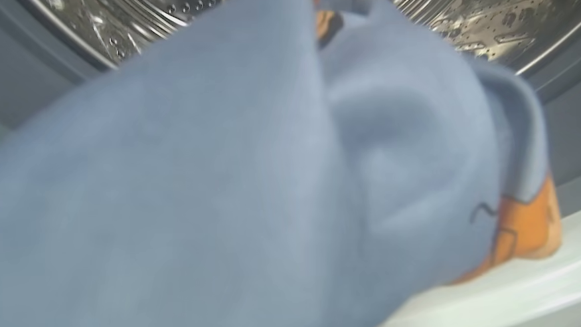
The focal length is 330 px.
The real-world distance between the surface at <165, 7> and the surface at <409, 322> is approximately 43 cm.
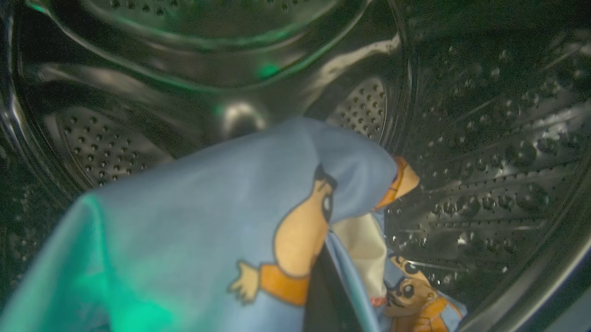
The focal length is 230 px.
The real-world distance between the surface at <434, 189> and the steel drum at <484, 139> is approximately 9 cm.
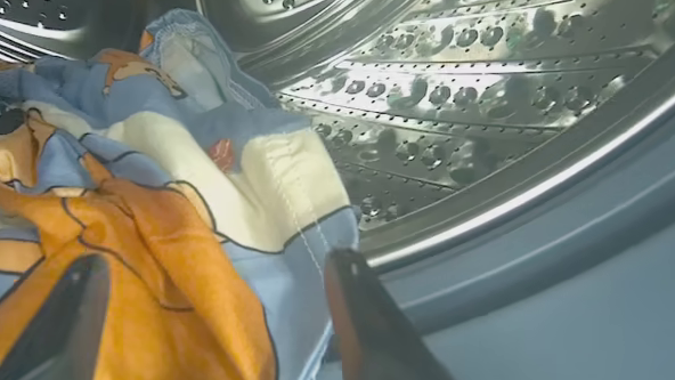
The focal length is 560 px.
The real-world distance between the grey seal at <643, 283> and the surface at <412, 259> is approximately 6 cm.
